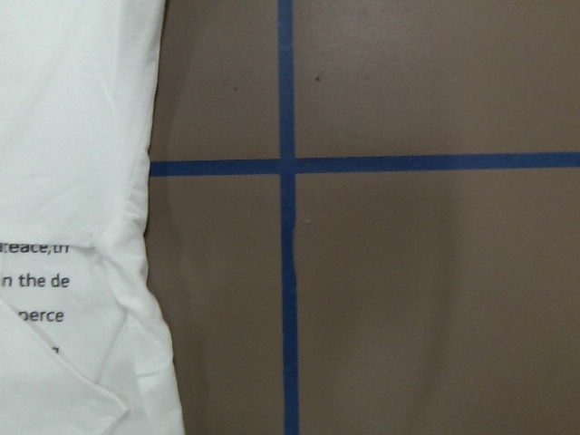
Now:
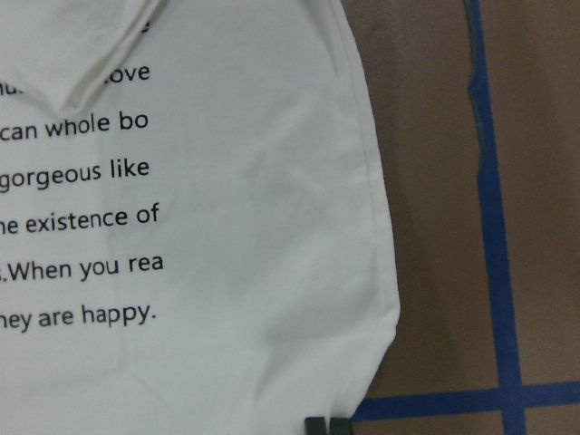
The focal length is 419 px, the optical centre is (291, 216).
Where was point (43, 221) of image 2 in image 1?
out of view
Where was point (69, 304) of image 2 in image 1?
out of view
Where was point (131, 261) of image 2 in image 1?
out of view
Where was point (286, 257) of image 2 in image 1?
out of view
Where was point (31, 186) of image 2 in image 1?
out of view
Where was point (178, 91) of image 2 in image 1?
out of view
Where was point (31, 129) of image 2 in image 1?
out of view
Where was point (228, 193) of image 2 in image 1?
out of view
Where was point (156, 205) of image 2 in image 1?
out of view
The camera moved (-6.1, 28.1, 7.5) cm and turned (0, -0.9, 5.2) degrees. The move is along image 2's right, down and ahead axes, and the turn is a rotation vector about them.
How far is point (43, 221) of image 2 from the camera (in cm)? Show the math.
In image 1: out of view, so can't triangulate
Depth by eye ≈ 20.2 cm
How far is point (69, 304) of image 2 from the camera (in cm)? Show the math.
In image 1: out of view, so can't triangulate
Depth by eye ≈ 20.1 cm
